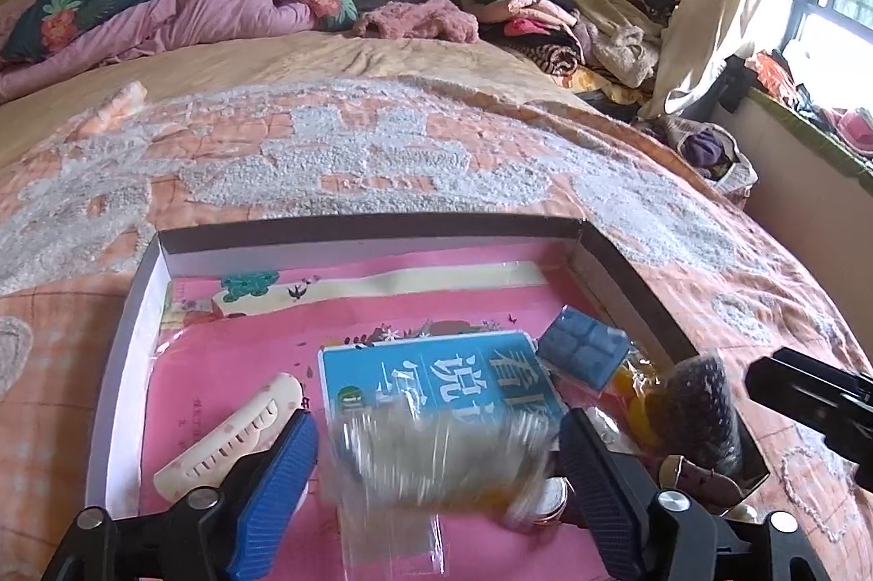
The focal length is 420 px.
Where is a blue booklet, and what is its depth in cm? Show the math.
Position in the image: (479, 375)
Edges: (320, 375), (548, 377)
Size in the image = sqrt((548 - 320)^2 + (377 - 375)^2) = 228 px
True size ≈ 12.2 cm
Depth = focal length * true size / size in the image = 420 * 12.2 / 228 = 22.5 cm
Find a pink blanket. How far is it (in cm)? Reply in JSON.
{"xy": [227, 5], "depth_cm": 89.9}
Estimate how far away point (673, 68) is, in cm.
125.4
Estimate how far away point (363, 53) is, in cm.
85.2
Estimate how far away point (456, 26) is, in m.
1.125
